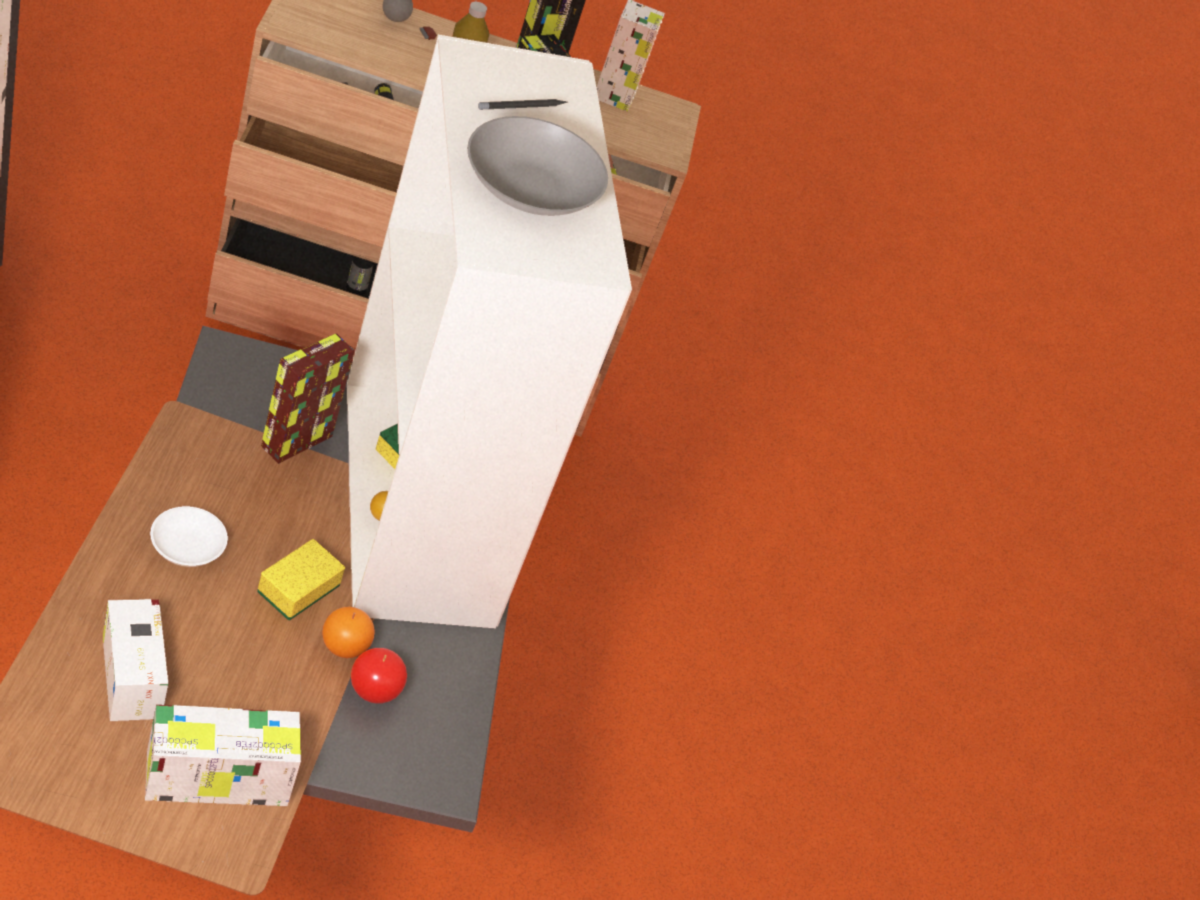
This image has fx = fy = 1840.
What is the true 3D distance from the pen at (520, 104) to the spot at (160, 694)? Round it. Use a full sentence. Measured in 3D, the distance from the pen at (520, 104) to the spot at (160, 694) is 3 feet.
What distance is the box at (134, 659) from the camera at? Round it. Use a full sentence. Relative to the camera, the box at (134, 659) sits at a depth of 7 feet.
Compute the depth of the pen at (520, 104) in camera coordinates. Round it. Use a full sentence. The image puts the pen at (520, 104) at a depth of 7 feet.
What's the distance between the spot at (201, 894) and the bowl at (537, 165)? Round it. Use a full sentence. The Euclidean distance from the spot at (201, 894) to the bowl at (537, 165) measures 5 feet.
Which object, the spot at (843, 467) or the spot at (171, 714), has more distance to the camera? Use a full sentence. Given the spot at (843, 467) and the spot at (171, 714), the farther one from the lens is the spot at (843, 467).
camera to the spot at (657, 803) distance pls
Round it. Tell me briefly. The depth of the spot at (657, 803) is 11 feet.
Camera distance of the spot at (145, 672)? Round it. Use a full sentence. The spot at (145, 672) has a depth from the camera of 7 feet.
